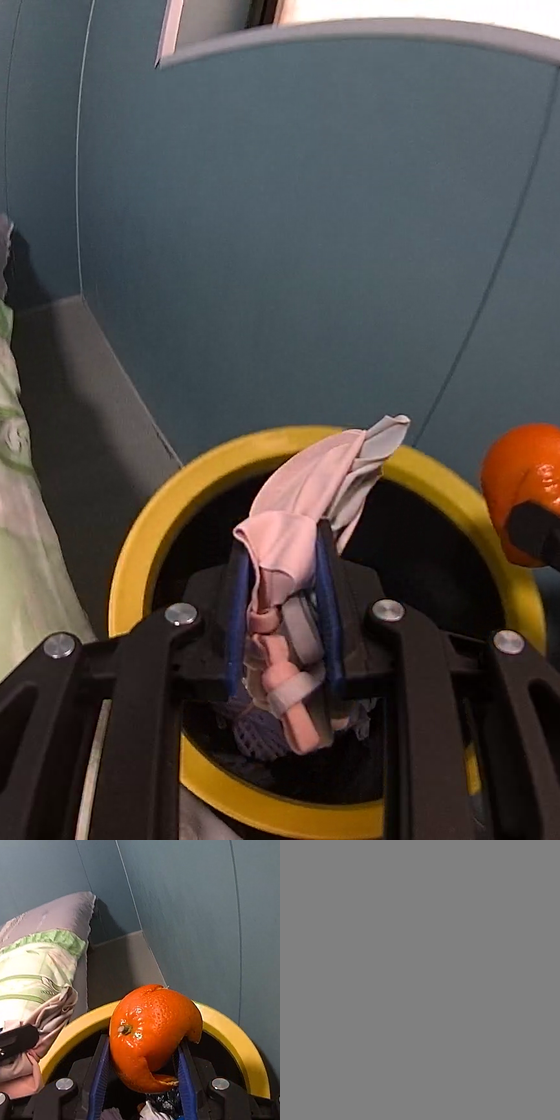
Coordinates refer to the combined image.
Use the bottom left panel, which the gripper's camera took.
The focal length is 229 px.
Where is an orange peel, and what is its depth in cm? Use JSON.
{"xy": [150, 1034], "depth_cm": 10.2}
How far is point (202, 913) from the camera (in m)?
0.33
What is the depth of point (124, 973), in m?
1.40
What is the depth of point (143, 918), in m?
1.39
